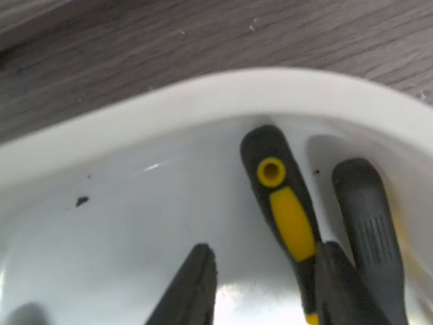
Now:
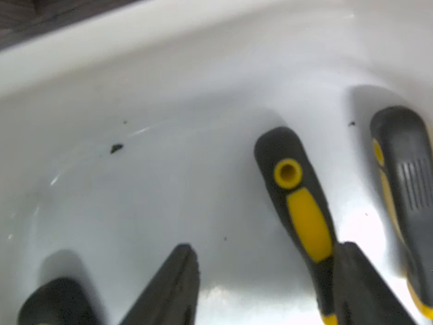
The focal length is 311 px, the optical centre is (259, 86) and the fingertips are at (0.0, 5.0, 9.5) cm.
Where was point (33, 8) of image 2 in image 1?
out of view
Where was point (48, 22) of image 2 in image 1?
[13, 77]
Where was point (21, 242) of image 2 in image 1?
out of view
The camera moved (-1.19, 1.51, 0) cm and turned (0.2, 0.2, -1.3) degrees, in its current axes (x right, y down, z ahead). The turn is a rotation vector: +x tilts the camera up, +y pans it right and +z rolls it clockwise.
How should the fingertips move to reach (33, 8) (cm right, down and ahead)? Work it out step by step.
Same point in image 1: out of view, so can't triangulate
Depth ≈ 10.0 cm
Right of the camera = (x - centre x) · depth / focal length = (33 - 259) · 10.0 / 311 = -7.3 cm
Down from the camera = (y - centre y) · depth / focal length = (8 - 86) · 10.0 / 311 = -2.5 cm
From the fingertips = (right, down, depth) - fingertips = (-7.3, -2.5, 10.0) - (0.0, 5.0, 9.5) = (-7.3, -7.5, 0.5) cm
Between the fingers? no
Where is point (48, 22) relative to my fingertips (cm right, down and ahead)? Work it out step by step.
Same point in image 1: (13, 77)
Lens distortion: small
Corrected for the turn = (13, 77) rotated by (-0.2, -0.2, 1.3) degrees = (12, 72)
Disparity in y = 72 - 22 = 50 px
Pixels from centre = 72 - 86 = -14 px
Depth = (focal length · move down - pixels from centre · move ahead) / disparity = (311 · 1.51 - (-14) · 0) / 50 = (469.61 - 0) / 50 = 469.61 / 50 = 9.4 cm
Right of the camera = (x - centre x) · depth / focal length = (48 - 259) · 9.4 / 311 = -6.4 cm
Down from the camera = (y - centre y) · depth / focal length = (22 - 86) · 9.4 / 311 = -1.9 cm
From the fingertips = (right, down, depth) - fingertips = (-6.4, -1.9, 9.4) - (0.0, 5.0, 9.5) = (-6.4, -6.9, -0.1) cm
Between the fingers? no
